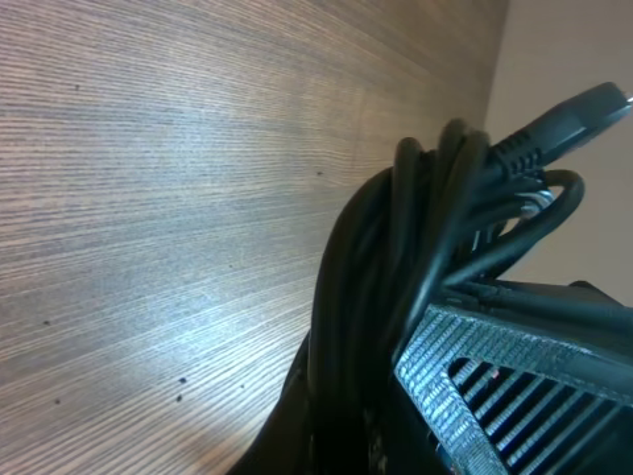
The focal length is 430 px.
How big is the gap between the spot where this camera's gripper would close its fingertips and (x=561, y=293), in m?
0.066

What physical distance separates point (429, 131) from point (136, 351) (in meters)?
0.465

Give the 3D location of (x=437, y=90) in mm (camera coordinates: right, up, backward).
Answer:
(165, 200, -573)

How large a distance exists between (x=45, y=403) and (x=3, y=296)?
0.230 ft

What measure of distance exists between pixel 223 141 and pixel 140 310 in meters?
0.124

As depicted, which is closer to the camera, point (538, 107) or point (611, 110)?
point (611, 110)

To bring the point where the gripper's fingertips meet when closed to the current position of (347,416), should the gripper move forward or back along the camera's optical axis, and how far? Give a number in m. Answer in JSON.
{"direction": "back", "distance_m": 0.018}

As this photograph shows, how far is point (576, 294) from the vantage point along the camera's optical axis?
0.116 meters

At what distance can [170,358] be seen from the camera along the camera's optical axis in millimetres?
311

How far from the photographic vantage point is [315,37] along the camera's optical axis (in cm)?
34.6

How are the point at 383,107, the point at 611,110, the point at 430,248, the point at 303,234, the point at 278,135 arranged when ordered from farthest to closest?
1. the point at 383,107
2. the point at 303,234
3. the point at 278,135
4. the point at 611,110
5. the point at 430,248

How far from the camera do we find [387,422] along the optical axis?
0.067 meters

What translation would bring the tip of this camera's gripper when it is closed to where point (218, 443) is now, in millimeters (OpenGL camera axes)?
(-92, -148, -287)

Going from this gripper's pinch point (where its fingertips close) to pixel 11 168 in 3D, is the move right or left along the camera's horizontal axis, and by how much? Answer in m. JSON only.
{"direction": "left", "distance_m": 0.144}

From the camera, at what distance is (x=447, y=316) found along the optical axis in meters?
0.088

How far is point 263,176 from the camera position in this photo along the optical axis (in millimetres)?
340

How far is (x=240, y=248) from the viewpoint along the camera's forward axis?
340 mm

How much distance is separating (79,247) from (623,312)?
0.246m

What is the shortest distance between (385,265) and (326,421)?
34 millimetres

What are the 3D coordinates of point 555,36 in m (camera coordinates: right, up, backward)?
(0.419, 0.352, -0.716)

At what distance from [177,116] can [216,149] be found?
0.123ft

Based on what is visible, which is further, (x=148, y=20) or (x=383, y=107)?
(x=383, y=107)

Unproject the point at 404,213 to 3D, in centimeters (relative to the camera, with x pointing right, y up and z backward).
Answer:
(2.0, 0.6, -9.7)

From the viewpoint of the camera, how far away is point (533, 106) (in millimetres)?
752

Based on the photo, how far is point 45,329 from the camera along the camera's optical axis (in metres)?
0.234

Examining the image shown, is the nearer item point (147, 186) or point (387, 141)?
point (147, 186)

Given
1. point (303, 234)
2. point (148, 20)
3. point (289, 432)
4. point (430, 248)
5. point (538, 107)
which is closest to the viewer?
point (289, 432)
